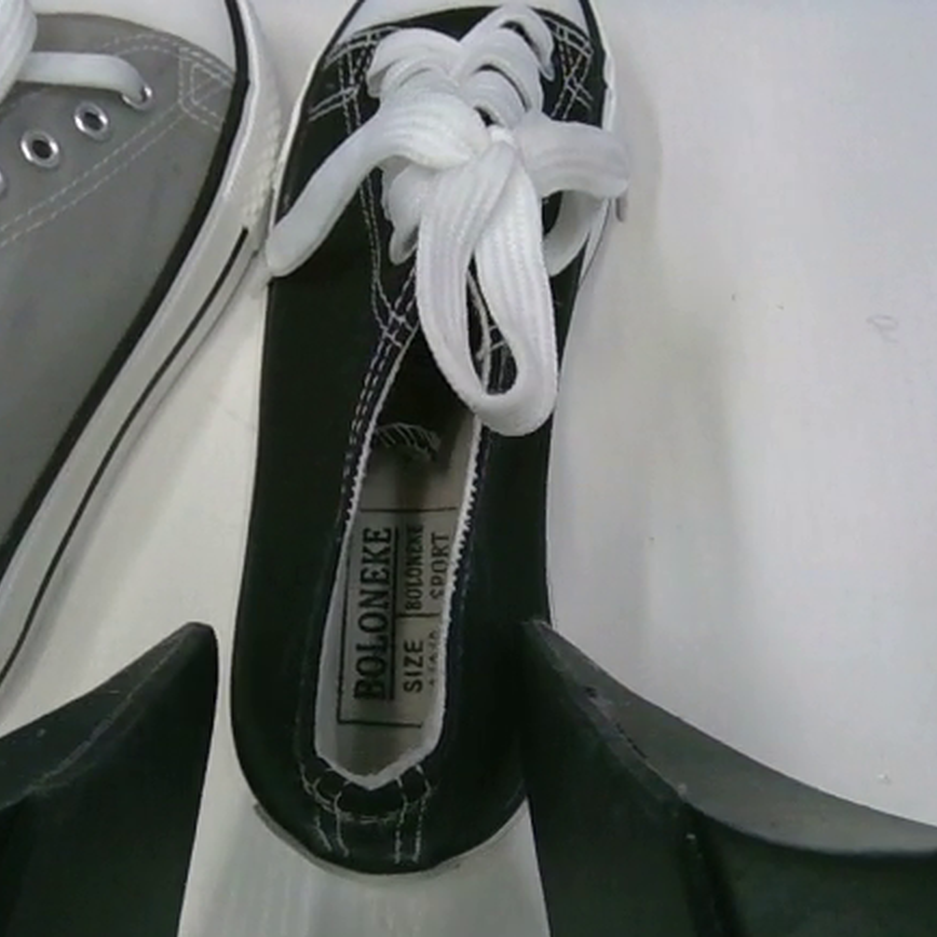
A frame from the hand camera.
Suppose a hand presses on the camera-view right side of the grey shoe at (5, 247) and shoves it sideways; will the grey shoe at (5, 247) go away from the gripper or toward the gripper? Away from the gripper.
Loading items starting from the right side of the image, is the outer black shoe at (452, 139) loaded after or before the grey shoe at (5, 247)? Before.
